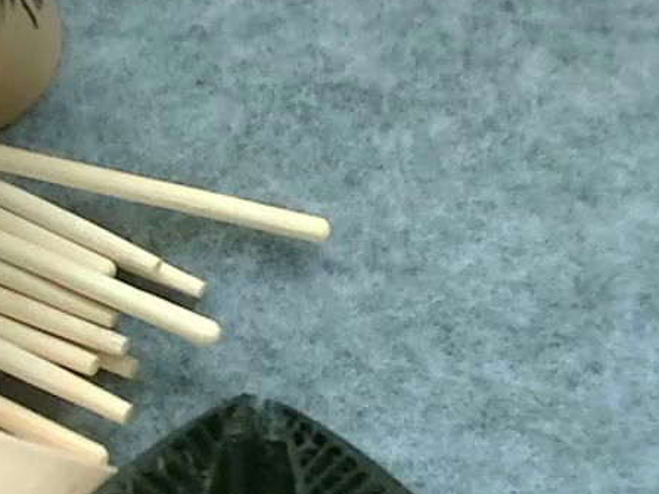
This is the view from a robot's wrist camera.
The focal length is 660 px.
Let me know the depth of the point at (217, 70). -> approx. 16.5 centimeters
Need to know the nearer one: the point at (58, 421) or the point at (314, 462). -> the point at (314, 462)
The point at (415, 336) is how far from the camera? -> approx. 14.6 centimeters
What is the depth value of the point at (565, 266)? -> approx. 15.1 centimeters
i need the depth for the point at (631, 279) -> approx. 15.0 centimeters
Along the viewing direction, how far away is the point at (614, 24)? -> approx. 16.9 centimeters
